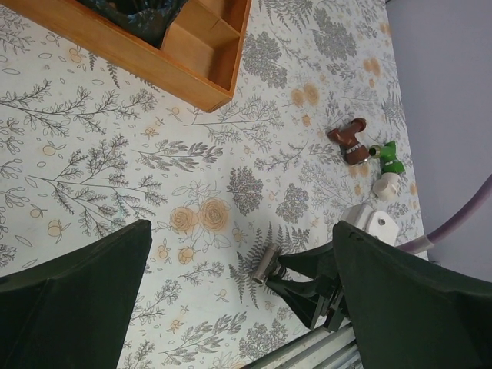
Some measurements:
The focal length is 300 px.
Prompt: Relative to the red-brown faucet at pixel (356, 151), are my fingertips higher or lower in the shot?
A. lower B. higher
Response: A. lower

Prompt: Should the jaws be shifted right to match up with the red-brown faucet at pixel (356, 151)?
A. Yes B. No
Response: A. Yes

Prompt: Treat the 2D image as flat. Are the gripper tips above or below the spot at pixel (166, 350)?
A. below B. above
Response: B. above

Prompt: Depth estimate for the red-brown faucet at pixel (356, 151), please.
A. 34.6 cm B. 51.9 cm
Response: B. 51.9 cm

